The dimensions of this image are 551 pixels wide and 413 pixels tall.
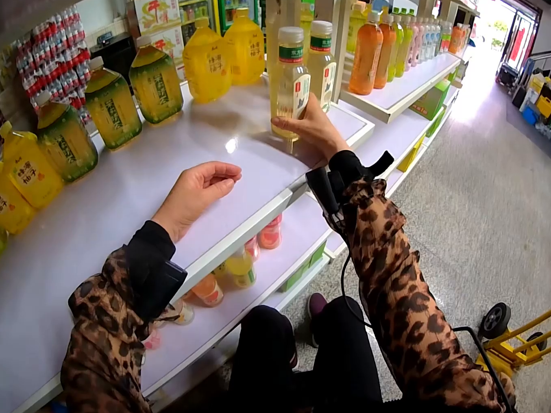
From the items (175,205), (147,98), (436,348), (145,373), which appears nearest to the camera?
(436,348)

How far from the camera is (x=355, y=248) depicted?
12.90 inches

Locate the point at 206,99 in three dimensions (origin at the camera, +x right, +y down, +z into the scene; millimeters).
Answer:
(-166, -249, 535)

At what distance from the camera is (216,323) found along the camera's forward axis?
599 millimetres

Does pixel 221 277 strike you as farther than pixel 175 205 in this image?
Yes

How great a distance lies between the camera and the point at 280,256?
2.349 feet

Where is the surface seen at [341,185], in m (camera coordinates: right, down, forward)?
(0.093, -0.030, 0.345)

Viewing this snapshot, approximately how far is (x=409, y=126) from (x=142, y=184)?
4.114 feet

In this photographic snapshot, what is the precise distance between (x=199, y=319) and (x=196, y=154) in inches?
16.85

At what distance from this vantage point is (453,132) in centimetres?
181.6

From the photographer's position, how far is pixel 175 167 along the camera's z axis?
0.412 m

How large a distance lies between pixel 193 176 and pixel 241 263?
30.4 centimetres

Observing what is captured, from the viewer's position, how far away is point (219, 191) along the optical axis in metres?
0.330

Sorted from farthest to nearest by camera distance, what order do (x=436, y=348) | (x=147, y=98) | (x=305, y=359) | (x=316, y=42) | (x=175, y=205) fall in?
(x=305, y=359)
(x=147, y=98)
(x=316, y=42)
(x=175, y=205)
(x=436, y=348)

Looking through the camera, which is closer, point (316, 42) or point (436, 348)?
point (436, 348)

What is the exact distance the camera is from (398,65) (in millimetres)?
629

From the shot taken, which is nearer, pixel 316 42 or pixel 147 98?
pixel 316 42

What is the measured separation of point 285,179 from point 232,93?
12.27 inches

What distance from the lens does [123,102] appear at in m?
0.393

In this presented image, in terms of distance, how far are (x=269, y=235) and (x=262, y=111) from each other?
0.330m

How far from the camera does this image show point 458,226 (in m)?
1.261

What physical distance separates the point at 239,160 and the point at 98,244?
29.1cm

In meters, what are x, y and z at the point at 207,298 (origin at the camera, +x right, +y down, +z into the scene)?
(-0.168, 0.224, 0.567)
